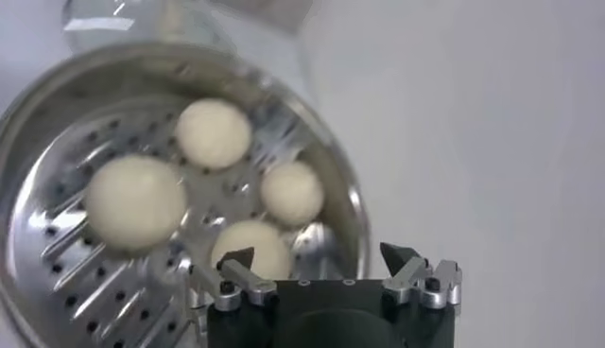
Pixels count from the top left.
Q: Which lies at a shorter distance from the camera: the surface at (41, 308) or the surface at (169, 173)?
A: the surface at (41, 308)
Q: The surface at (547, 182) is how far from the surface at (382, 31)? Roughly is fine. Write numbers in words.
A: sixteen inches
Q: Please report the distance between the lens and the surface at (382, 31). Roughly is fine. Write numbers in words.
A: twenty-four inches
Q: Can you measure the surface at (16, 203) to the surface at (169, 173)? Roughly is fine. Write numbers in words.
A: four inches
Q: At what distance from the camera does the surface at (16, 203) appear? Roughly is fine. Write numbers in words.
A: nine inches
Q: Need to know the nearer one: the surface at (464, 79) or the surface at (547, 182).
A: the surface at (547, 182)
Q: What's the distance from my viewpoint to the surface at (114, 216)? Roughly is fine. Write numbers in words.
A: nine inches
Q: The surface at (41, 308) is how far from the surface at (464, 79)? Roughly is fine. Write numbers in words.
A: twenty-two inches
